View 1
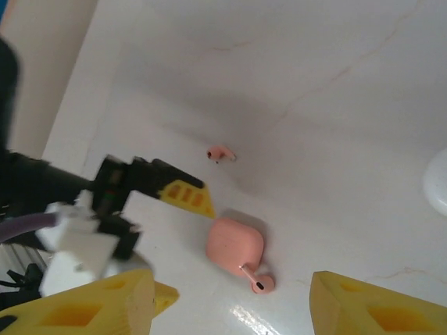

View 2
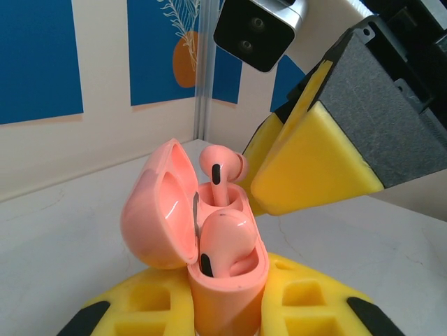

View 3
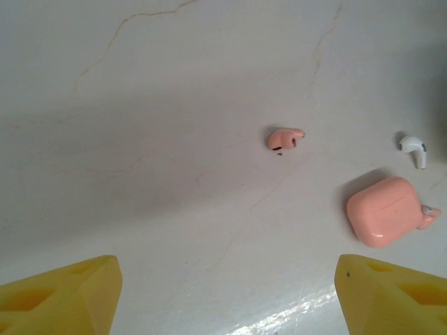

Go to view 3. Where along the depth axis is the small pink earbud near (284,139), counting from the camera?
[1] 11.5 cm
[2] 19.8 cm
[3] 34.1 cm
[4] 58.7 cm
[2] 19.8 cm
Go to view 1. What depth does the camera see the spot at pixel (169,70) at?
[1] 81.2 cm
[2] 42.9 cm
[2] 42.9 cm
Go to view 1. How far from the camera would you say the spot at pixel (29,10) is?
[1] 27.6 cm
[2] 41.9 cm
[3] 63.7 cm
[3] 63.7 cm
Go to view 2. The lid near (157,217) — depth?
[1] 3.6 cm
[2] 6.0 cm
[2] 6.0 cm
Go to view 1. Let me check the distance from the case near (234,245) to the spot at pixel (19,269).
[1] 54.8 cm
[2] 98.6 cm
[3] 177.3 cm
[1] 54.8 cm
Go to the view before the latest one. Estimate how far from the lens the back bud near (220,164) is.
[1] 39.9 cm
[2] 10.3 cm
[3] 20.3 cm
[2] 10.3 cm
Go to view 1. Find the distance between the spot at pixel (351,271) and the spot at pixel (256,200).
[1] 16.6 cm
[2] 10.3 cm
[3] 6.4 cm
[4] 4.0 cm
[2] 10.3 cm
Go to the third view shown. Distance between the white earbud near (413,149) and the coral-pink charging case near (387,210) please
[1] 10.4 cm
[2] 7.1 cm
[2] 7.1 cm
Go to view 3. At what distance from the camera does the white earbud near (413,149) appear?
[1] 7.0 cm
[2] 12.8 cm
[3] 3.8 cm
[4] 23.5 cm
[4] 23.5 cm
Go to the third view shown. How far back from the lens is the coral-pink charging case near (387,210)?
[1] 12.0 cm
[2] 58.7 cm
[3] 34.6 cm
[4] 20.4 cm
[4] 20.4 cm
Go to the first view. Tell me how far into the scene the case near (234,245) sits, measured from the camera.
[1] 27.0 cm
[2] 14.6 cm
[1] 27.0 cm
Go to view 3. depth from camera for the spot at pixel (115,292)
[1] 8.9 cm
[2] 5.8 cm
[1] 8.9 cm
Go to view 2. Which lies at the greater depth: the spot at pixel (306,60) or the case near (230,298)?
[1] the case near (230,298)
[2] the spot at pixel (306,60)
[2] the spot at pixel (306,60)
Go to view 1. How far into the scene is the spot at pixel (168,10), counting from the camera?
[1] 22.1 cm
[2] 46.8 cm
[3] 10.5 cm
[2] 46.8 cm
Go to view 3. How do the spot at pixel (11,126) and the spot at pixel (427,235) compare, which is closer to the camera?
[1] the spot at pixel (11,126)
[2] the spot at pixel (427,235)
[1] the spot at pixel (11,126)
